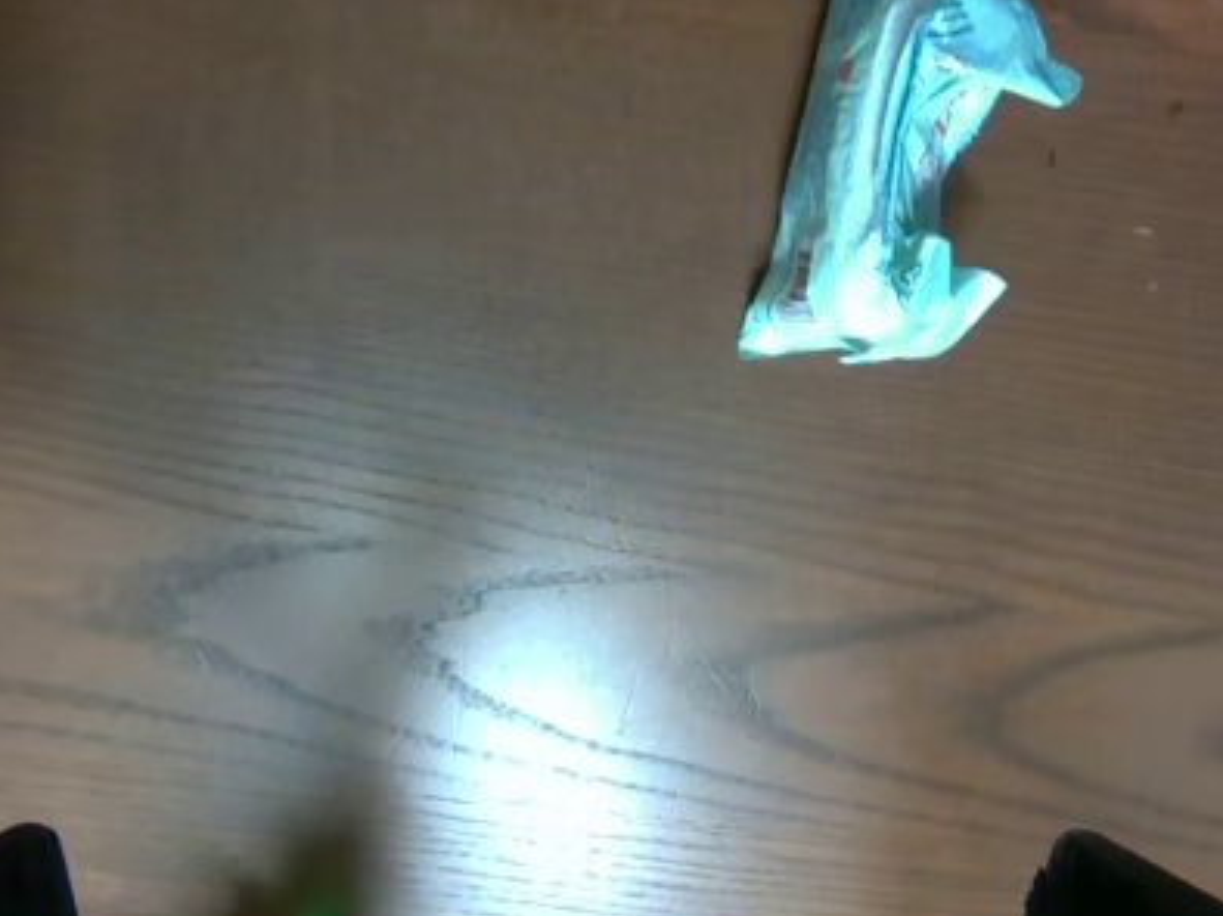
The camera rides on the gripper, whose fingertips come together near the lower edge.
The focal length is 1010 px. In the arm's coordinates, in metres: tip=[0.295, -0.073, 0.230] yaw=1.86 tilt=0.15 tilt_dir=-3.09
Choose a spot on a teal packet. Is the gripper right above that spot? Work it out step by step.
Teal packet: pixel (932, 45)
Going straight down, the gripper lands at: (518, 406)
Gap right in the image ≈ 0.102 m
Gap up in the image ≈ 0.100 m
Image right, in the arm's axes = (cos(yaw), sin(yaw)) = (cos(1.86), sin(1.86)) = (-0.285, 0.958)
Image up, in the arm's axes = (-sin(yaw), cos(yaw)) = (-0.958, -0.285)
Move = gap right * image right + gap up * image up = 0.102 * (-0.285, 0.958) + 0.100 * (-0.958, -0.285) = (-0.125, 0.069) m
New position = tip + move = (0.295, -0.073) + (-0.125, 0.069) = (0.170, -0.004) m
Length of the move = sqrt((-0.125)^2 + 0.069^2) = 0.143 m
Lined up (within 0.02 m)? 0.143 >= 0.02, so no
